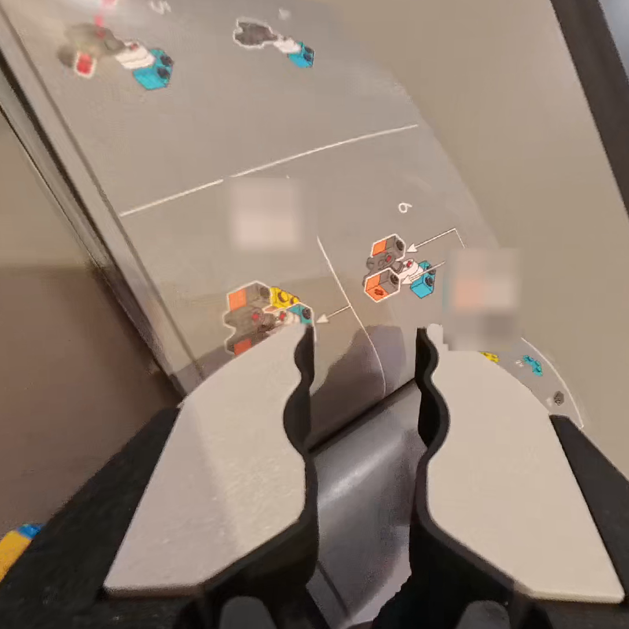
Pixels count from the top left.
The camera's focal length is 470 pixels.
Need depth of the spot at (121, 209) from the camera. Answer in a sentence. The spot at (121, 209) sits 15.1 cm from the camera.
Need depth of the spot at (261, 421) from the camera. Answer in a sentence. The spot at (261, 421) sits 9.1 cm from the camera.
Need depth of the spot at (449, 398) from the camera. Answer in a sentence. The spot at (449, 398) sits 9.5 cm from the camera.
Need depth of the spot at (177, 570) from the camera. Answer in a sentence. The spot at (177, 570) sits 6.4 cm from the camera.
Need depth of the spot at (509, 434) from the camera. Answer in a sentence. The spot at (509, 434) sits 8.4 cm from the camera.
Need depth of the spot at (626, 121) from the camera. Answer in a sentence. The spot at (626, 121) sits 27.8 cm from the camera.
